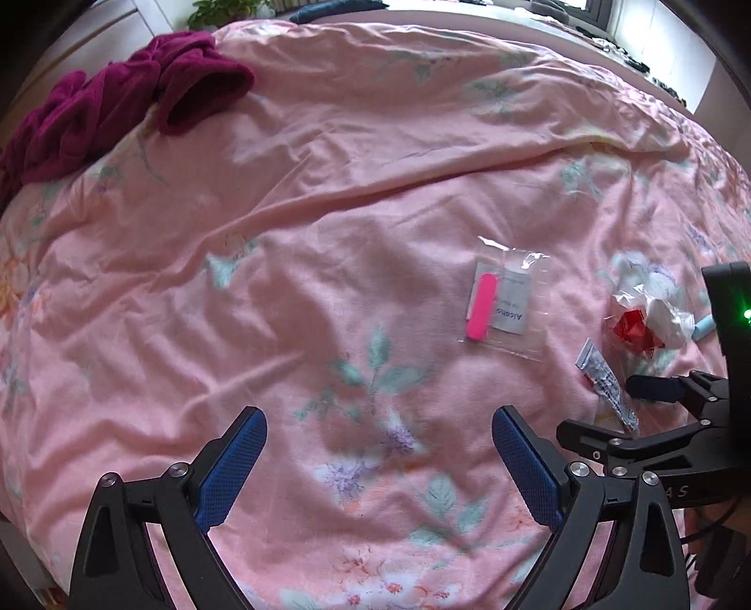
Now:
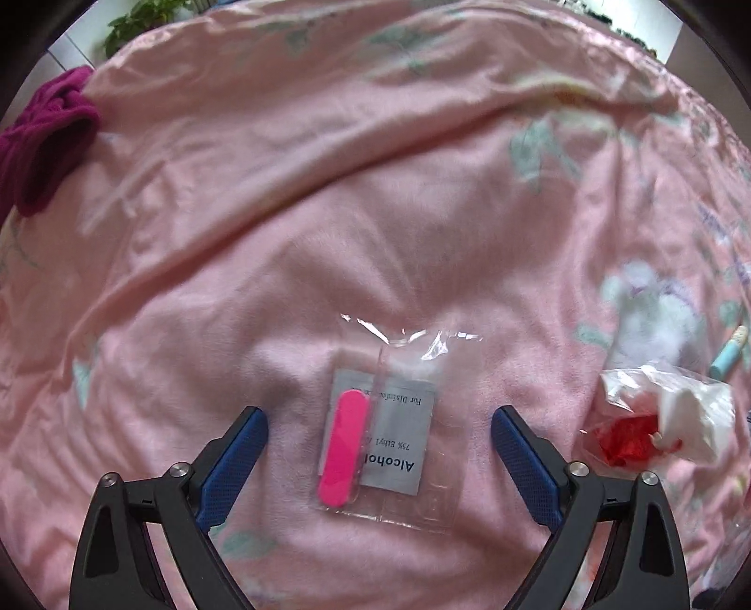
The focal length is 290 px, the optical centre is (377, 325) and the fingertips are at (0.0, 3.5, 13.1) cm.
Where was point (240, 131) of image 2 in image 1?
[387, 126]
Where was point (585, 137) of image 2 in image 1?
[606, 173]
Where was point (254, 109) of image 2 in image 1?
[391, 115]
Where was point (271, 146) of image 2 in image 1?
[420, 142]
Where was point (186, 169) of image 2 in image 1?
[349, 140]
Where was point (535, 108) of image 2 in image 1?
[577, 152]
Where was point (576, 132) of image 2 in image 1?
[601, 169]
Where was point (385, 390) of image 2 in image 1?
[505, 276]
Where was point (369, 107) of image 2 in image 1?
[482, 135]
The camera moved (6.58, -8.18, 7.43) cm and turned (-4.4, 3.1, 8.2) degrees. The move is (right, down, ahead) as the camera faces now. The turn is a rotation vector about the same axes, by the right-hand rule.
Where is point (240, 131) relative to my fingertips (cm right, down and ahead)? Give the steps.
Match in image 1: (387, 126)
Lens distortion: too large to triangulate
Depth ~ 15.3 cm
Right of the camera ~ -9.6 cm
Down from the camera ~ -13.7 cm
From the fingertips = (right, down, depth) - fingertips = (-9.6, -13.7, 15.3) - (0.0, 3.5, 13.1) = (-9.6, -17.2, 2.2) cm
Would closing now pinch that exact spot? no
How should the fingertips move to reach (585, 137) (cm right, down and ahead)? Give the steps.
Match in image 1: (606, 173)
Lens distortion: too large to triangulate
Depth ~ 13.6 cm
Right of the camera ~ 15.3 cm
Down from the camera ~ -13.9 cm
From the fingertips = (right, down, depth) - fingertips = (15.3, -13.9, 13.6) - (0.0, 3.5, 13.1) = (15.3, -17.4, 0.5) cm
Would closing now pinch that exact spot? no
